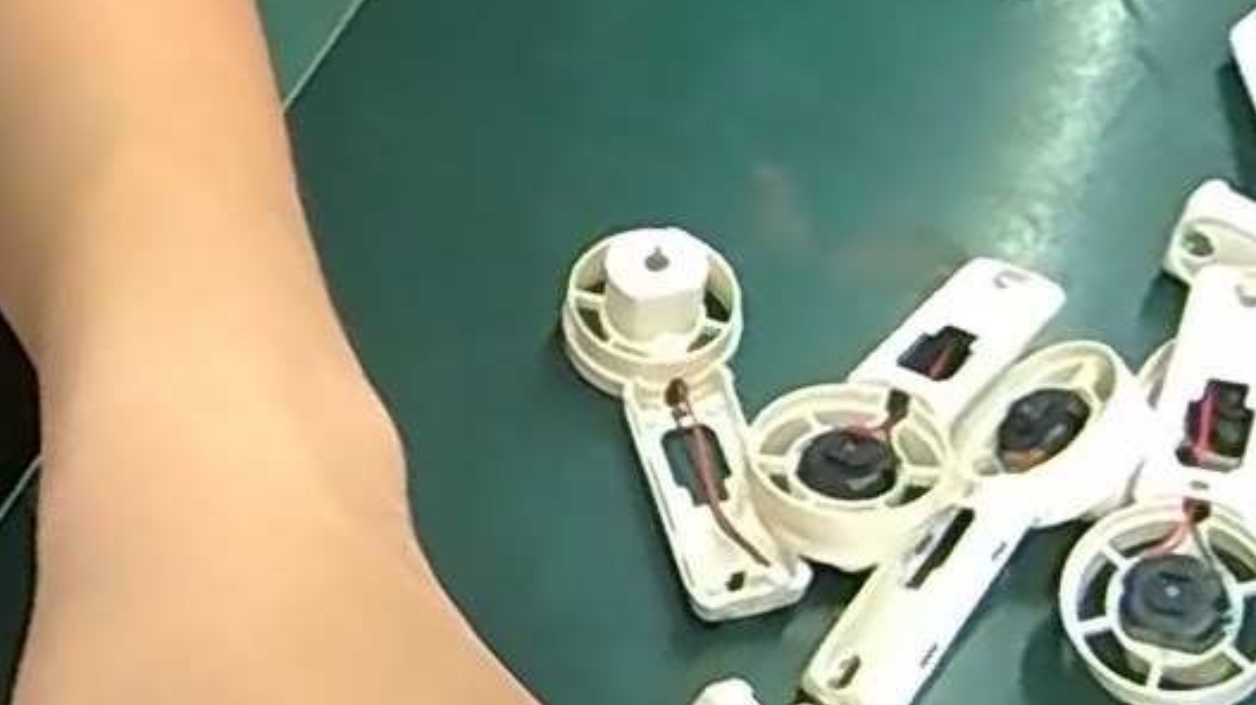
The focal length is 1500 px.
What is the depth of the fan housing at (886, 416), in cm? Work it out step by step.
Edges: (774, 535), (1037, 273)
Physical span ≈ 7.8 cm
Span in the image = √((1037 − 774)² + (535 − 273)²) = 371 px
Depth = focal length × physical span / span in the image = 1500 × 7.8 / 371 = 31.5 cm
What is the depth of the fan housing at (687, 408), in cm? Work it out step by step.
Edges: (630, 229), (728, 621)
Physical span ≈ 8.6 cm
Span in the image = √((728 − 630)² + (621 − 229)²) = 404 px
Depth = focal length × physical span / span in the image = 1500 × 8.6 / 404 = 31.9 cm
